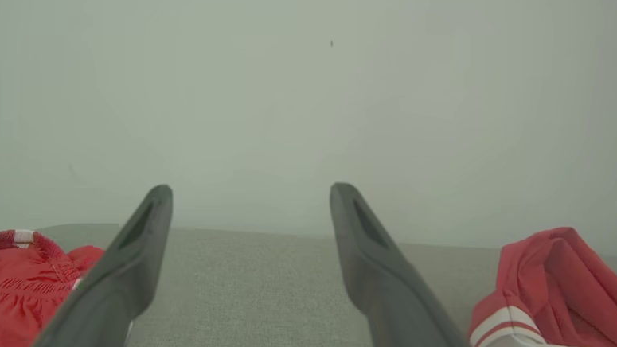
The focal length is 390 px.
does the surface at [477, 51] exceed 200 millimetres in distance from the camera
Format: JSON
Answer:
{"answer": true}
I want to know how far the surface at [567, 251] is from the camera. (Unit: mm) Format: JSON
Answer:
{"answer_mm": 301}
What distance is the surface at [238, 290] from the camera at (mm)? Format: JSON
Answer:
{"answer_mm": 356}
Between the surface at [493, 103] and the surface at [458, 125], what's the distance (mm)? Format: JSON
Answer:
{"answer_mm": 60}
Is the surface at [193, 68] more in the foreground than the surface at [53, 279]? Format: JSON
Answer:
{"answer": false}
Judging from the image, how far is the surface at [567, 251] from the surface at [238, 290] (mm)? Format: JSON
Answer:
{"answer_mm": 262}
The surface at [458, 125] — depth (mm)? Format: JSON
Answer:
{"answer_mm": 640}
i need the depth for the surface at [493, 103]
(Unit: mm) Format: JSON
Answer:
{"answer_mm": 637}
